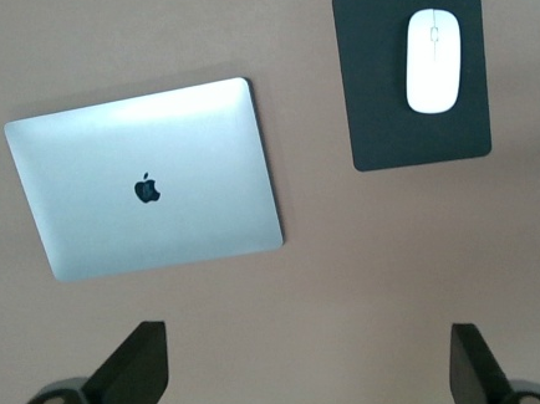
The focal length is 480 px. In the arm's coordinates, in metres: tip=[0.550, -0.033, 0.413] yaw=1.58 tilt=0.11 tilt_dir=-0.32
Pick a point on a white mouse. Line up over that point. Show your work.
White mouse: pixel (434, 62)
Spot straight below the gripper: (342, 150)
Offset right in the image ≈ 0.103 m
Offset up in the image ≈ 0.101 m
Image right, in the arm's axes = (cos(yaw), sin(yaw)) = (cos(1.58), sin(1.58)) = (-0.009, 1.000)
Image up, in the arm's axes = (-sin(yaw), cos(yaw)) = (-1.000, -0.009)
Move = offset right × image right + offset up × image up = 0.103 × (-0.009, 1.000) + 0.101 × (-1.000, -0.009) = (-0.102, 0.102) m
Goal = tip + move = (0.550, -0.033) + (-0.102, 0.102) = (0.448, 0.069) m
Length of the move = √((-0.102)² + 0.102²) = 0.144 m
Lined up before moving (within 0.02 m)? 0.144 ≥ 0.02, so no
